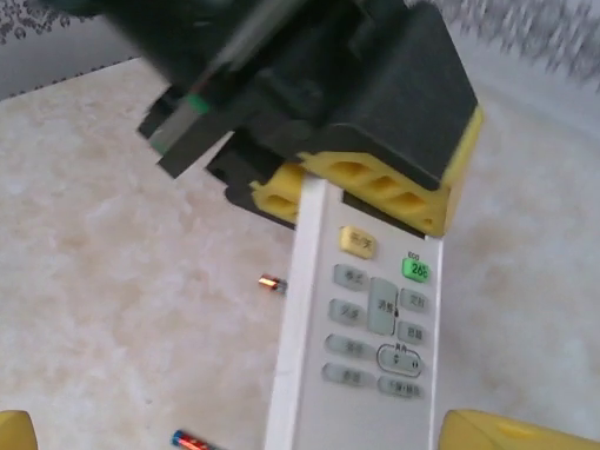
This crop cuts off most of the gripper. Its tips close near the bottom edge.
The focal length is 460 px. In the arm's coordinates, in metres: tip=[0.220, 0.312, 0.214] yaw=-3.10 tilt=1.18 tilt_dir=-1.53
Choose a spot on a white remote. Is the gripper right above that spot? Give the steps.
White remote: pixel (348, 448)
Going straight down, the gripper lands: below the image
Offset right in the image ~ 0.030 m
Offset up in the image ~ 0.010 m
Image right, in the arm's axes = (cos(yaw), sin(yaw)) = (cos(-3.10), sin(-3.10)) = (-0.999, -0.042)
Image up, in the arm's axes = (-sin(yaw), cos(yaw)) = (0.042, -0.999)
Move = offset right * image right + offset up * image up = 0.030 * (-0.999, -0.042) + 0.010 * (0.042, -0.999) = (-0.030, -0.011) m
Goal = tip + move = (0.220, 0.312) + (-0.030, -0.011) = (0.190, 0.301) m
Length of the move = sqrt((-0.030)**2 + (-0.011)**2) = 0.032 m
Lined up (within 0.02 m)? 0.032 >= 0.02, so no
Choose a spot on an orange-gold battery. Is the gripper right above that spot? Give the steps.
Orange-gold battery: pixel (184, 439)
Going straight down, the gripper lands: below the image
Offset right in the image ~ -0.034 m
Offset up in the image ~ 0.073 m
Image right, in the arm's axes = (cos(yaw), sin(yaw)) = (cos(-3.10), sin(-3.10)) = (-0.999, -0.042)
Image up, in the arm's axes = (-sin(yaw), cos(yaw)) = (0.042, -0.999)
Move = offset right * image right + offset up * image up = -0.034 * (-0.999, -0.042) + 0.073 * (0.042, -0.999) = (0.037, -0.071) m
Goal = tip + move = (0.220, 0.312) + (0.037, -0.071) = (0.257, 0.241) m
Length of the move = sqrt(0.037**2 + (-0.071)**2) = 0.080 m
Lined up (within 0.02 m)? 0.080 >= 0.02, so no
